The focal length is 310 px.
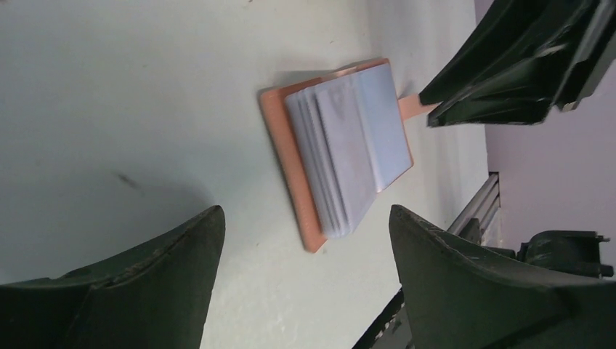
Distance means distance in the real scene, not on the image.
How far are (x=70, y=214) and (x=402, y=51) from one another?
0.31 metres

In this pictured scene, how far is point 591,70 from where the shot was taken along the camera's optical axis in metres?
0.20

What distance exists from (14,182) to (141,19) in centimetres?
7.7

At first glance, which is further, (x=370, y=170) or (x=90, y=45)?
(x=370, y=170)

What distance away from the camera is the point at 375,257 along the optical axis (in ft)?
0.88

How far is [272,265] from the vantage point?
18.0cm

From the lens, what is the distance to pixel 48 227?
0.10 meters

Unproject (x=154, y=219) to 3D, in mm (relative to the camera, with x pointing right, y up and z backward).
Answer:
(-65, -19, -131)

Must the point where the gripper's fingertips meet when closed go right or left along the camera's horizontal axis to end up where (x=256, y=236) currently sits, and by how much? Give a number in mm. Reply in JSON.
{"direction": "left", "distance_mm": 28}

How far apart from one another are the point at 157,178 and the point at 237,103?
5.7cm

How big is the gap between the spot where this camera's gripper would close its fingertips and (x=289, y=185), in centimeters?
4.2

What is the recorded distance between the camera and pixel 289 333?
189 millimetres

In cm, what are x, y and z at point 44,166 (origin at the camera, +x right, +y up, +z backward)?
(-8.9, 0.3, -10.4)

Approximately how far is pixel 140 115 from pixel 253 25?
0.08 meters

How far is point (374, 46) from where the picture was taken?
274mm

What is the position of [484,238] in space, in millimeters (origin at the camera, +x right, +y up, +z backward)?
(303, -109, -536)

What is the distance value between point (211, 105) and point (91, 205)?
0.221ft

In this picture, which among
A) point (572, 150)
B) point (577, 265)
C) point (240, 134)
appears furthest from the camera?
point (572, 150)

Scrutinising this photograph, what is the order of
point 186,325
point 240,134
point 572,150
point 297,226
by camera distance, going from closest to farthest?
point 186,325, point 240,134, point 297,226, point 572,150

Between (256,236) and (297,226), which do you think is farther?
(297,226)

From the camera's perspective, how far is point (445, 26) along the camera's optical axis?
1.386 feet

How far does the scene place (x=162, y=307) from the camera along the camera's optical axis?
8.7cm

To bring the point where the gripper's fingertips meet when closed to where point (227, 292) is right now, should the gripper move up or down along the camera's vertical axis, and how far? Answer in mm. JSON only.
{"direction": "down", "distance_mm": 41}

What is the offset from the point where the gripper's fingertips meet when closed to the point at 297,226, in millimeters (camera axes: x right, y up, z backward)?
(-6, -14, -47)

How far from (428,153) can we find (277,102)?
0.795ft

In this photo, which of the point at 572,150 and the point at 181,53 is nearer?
the point at 181,53

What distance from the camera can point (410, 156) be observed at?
12.01 inches
